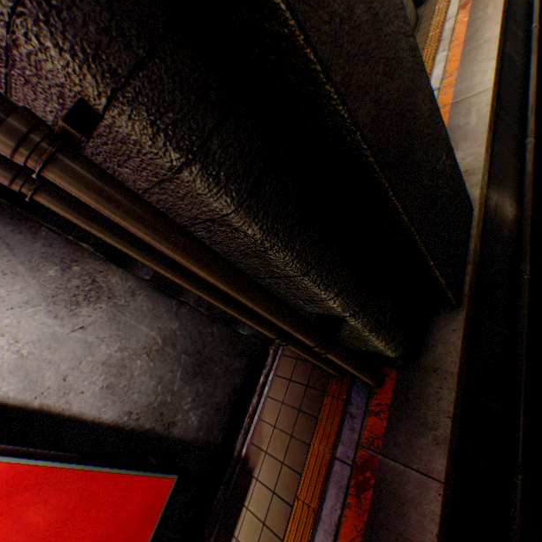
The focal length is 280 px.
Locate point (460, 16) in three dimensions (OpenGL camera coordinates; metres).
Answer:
(4.42, 5.94, -6.66)

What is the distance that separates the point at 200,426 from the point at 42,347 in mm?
2224

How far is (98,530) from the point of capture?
2531 mm

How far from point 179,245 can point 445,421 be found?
3.12 meters

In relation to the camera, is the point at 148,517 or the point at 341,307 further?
the point at 148,517

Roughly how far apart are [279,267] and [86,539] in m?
2.92

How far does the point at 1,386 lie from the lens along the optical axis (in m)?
2.64

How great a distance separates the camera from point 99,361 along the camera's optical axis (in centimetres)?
318

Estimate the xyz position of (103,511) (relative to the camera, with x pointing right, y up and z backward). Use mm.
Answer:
(-1524, -2186, -2559)

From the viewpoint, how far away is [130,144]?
1555 millimetres

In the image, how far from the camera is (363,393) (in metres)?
3.54

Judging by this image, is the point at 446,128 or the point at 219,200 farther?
the point at 446,128

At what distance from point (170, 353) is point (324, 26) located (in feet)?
11.9

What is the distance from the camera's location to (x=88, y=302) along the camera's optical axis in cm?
312

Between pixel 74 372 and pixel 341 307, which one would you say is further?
pixel 74 372

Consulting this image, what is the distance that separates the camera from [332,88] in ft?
5.53

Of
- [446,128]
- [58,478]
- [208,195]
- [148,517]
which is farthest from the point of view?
[446,128]

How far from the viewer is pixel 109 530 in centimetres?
259

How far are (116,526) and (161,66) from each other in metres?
3.70

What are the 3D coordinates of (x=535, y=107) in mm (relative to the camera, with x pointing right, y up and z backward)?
(5358, 3304, -5722)

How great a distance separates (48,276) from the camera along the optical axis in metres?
2.90

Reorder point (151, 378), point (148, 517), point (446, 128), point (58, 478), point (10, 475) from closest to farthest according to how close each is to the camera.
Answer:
point (10, 475) → point (58, 478) → point (148, 517) → point (151, 378) → point (446, 128)

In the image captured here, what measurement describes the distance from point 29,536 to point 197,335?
2.29 meters
